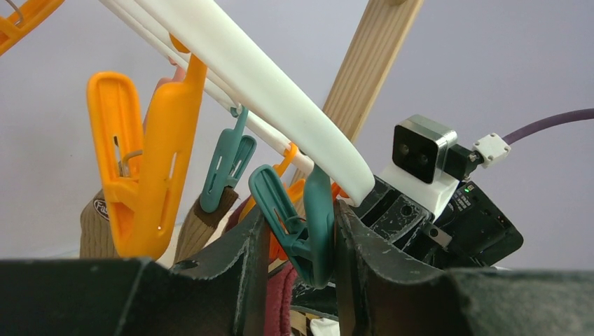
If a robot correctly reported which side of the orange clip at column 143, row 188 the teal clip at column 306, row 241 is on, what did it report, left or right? right
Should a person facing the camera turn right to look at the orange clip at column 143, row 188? yes
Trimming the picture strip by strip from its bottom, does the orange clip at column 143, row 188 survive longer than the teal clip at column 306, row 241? yes
